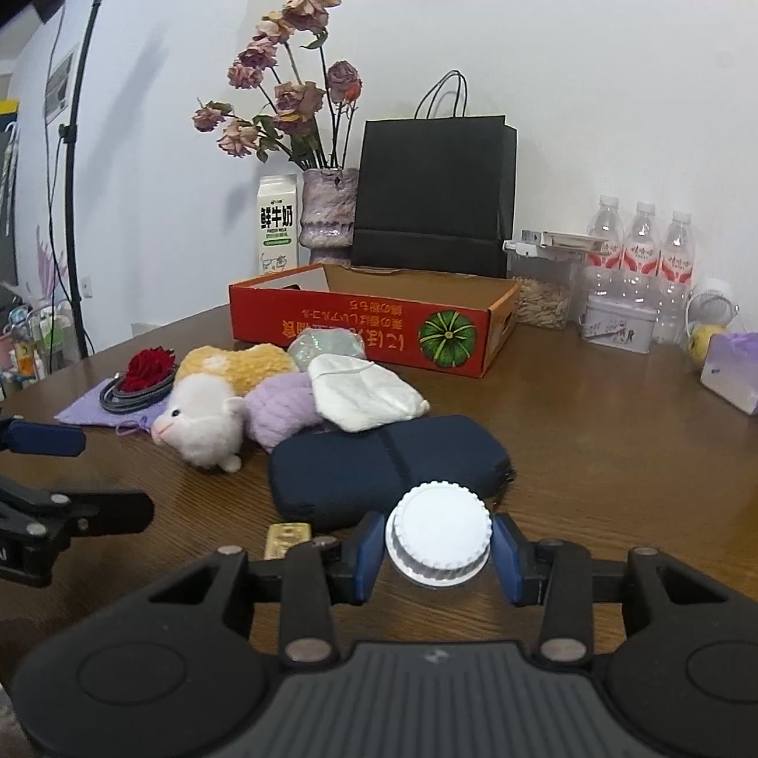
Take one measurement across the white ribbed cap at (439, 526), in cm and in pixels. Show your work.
Real size ≈ 3.7 cm
Edge pixels: (430, 587), (447, 481)
Size in pixels = √((447 − 430)² + (587 − 481)²) = 107 px
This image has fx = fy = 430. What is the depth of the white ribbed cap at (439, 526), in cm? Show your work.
Depth = focal length × real size ÷ size in pixels = 430 × 3.7 ÷ 107 = 14.9 cm
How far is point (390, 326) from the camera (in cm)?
42.9
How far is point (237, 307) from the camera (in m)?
0.481
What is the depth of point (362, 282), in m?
0.657
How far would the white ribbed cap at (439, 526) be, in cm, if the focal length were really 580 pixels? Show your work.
Depth = focal length × real size ÷ size in pixels = 580 × 3.7 ÷ 107 = 20.1 cm
